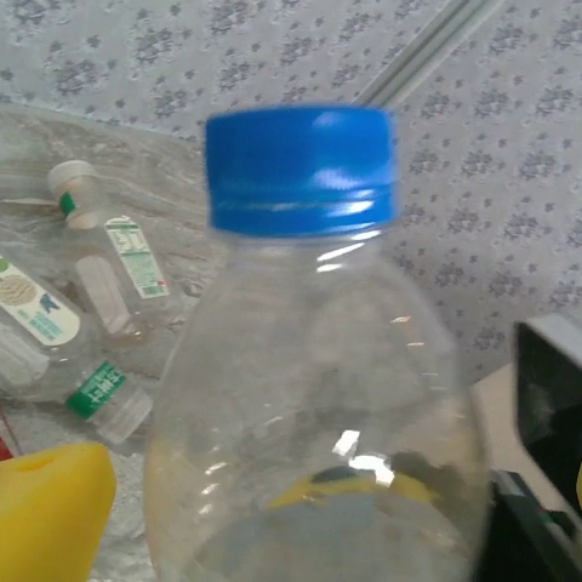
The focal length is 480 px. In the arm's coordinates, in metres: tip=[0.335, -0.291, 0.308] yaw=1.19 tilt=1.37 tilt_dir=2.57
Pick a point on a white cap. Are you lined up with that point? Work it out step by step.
White cap: at (74, 169)
Where the gripper would land if it went straight down: below the image
Error right in the image ≈ -0.104 m
Error up in the image ≈ 0.325 m
Image right, in the arm's axes = (cos(yaw), sin(yaw)) = (cos(1.19), sin(1.19)) = (0.372, 0.928)
Image up, in the arm's axes = (-sin(yaw), cos(yaw)) = (-0.928, 0.372)
Move = error right × image right + error up × image up = -0.104 × (0.372, 0.928) + 0.325 × (-0.928, 0.372) = (-0.340, 0.024) m
New position = tip + move = (0.335, -0.291) + (-0.340, 0.024) = (-0.005, -0.267) m
Length of the move = √((-0.340)² + 0.024²) = 0.341 m
Lined up (within 0.02 m)? 0.341 ≥ 0.02, so no
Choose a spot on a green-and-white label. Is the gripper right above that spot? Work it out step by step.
Green-and-white label: at (126, 235)
Where the gripper would land if it went straight down: below the image
Error right in the image ≈ -0.042 m
Error up in the image ≈ 0.275 m
Image right, in the arm's axes = (cos(yaw), sin(yaw)) = (cos(1.19), sin(1.19)) = (0.372, 0.928)
Image up, in the arm's axes = (-sin(yaw), cos(yaw)) = (-0.928, 0.372)
Move = error right × image right + error up × image up = -0.042 × (0.372, 0.928) + 0.275 × (-0.928, 0.372) = (-0.271, 0.063) m
New position = tip + move = (0.335, -0.291) + (-0.271, 0.063) = (0.064, -0.228) m
Length of the move = √((-0.271)² + 0.063²) = 0.278 m
Lined up (within 0.02 m)? 0.278 ≥ 0.02, so no
